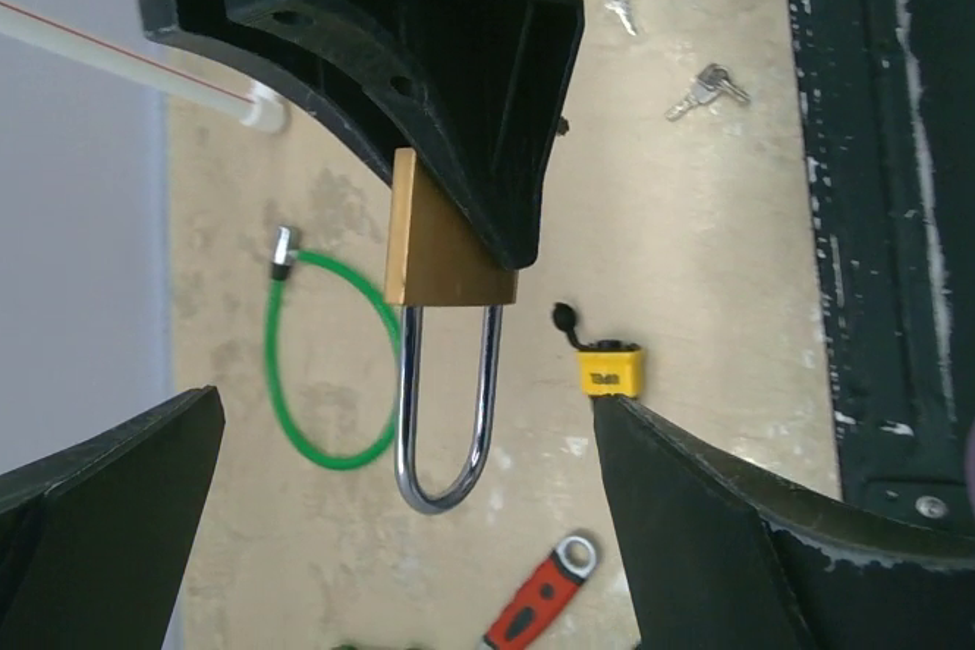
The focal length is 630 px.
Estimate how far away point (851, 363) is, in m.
0.411
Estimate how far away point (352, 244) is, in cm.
64.1
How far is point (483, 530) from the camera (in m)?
0.551
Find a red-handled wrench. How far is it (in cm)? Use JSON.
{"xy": [552, 584], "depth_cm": 50.0}
